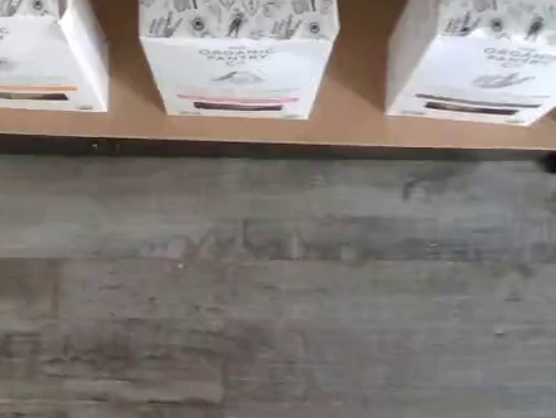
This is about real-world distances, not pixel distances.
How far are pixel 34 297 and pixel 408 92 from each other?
0.370 m

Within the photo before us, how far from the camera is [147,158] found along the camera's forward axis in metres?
0.701

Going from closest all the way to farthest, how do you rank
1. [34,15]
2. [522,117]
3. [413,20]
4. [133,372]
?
[34,15] → [413,20] → [522,117] → [133,372]

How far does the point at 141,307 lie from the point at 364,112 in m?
0.261

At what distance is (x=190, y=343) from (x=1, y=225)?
20.2 cm

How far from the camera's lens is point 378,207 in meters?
0.703

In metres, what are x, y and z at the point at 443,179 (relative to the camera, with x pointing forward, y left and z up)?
(0.712, -0.154, 0.028)

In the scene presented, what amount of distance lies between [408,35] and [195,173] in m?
0.244

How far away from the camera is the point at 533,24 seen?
18.31 inches

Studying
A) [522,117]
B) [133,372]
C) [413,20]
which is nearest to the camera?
[413,20]

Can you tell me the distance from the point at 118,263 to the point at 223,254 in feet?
0.311

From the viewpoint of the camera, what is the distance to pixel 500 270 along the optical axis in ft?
2.293

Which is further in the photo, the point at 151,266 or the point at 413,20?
the point at 151,266

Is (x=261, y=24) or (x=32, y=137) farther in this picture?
(x=32, y=137)

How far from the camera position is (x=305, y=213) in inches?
27.51

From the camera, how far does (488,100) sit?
1.903 feet

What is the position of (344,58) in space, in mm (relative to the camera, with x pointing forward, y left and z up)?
(651, -56, 129)

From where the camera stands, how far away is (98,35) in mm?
594

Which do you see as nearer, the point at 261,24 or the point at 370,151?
the point at 261,24

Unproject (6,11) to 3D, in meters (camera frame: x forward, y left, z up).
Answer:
(0.453, 0.163, 0.118)

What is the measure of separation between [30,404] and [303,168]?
0.321m

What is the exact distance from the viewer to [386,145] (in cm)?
64.3

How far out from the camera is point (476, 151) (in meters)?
0.672
